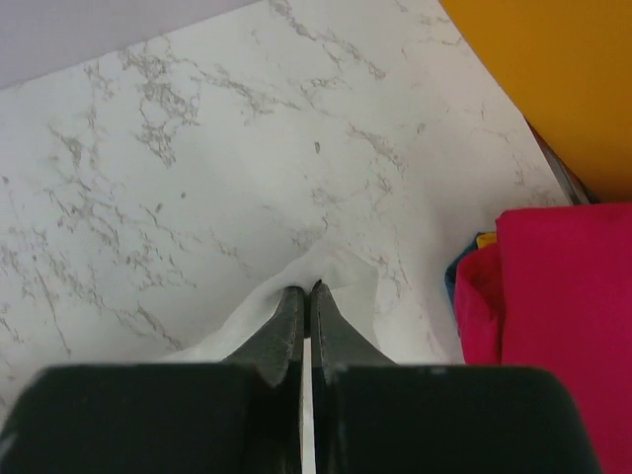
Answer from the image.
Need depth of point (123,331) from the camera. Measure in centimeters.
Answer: 35.6 cm
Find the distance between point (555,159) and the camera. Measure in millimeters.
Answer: 416 mm
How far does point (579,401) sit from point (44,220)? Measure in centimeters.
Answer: 48.5 cm
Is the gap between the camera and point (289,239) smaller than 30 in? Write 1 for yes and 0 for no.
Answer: 1
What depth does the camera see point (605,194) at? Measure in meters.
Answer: 0.395 m
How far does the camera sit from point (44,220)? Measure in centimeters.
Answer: 36.6 cm
